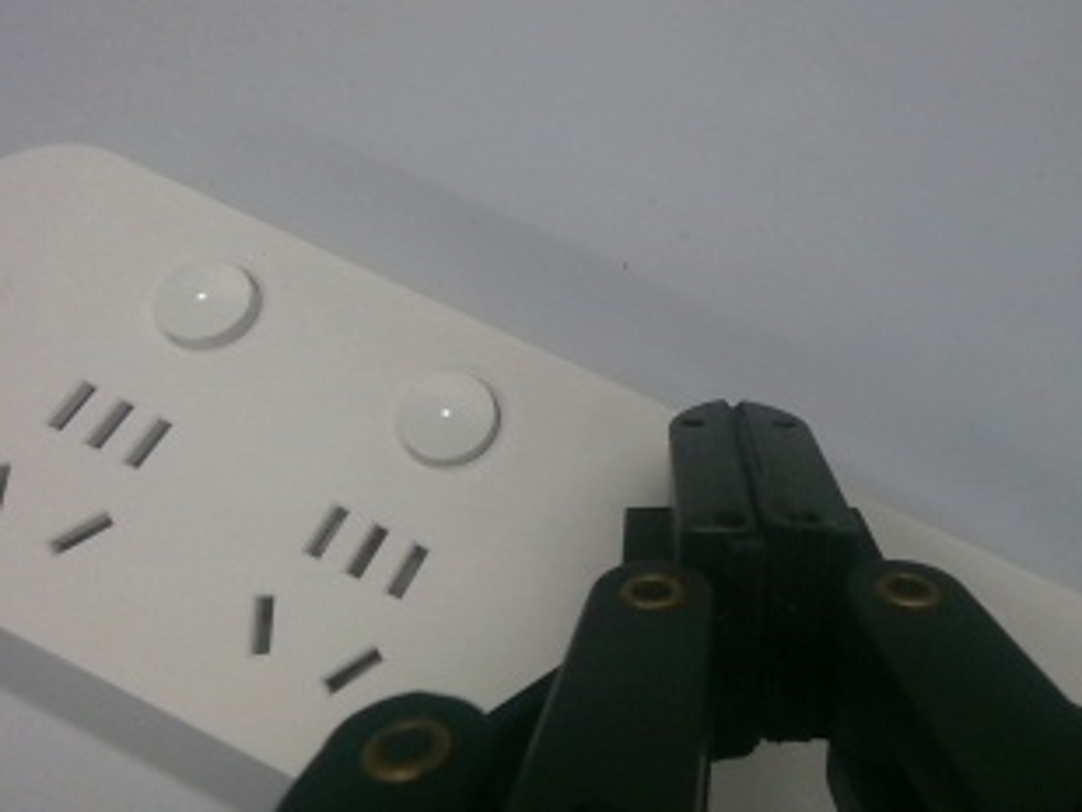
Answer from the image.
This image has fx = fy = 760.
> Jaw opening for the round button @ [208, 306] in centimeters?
1.5 cm
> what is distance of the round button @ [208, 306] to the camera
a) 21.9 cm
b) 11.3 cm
b
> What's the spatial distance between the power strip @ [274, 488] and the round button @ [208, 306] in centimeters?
3.1 cm
